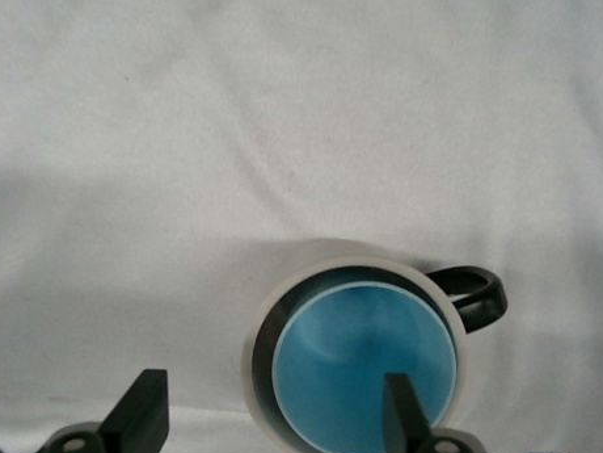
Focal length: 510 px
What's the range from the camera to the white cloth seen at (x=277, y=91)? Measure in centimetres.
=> Approximately 26.9 centimetres.
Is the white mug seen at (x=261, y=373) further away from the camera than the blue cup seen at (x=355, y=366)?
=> No.
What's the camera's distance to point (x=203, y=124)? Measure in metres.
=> Approximately 0.271 metres.
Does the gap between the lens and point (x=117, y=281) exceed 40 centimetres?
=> No.
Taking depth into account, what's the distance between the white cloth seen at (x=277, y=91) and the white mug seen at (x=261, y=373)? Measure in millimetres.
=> Approximately 145 millimetres.
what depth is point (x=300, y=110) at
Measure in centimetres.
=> Approximately 27.1 centimetres.
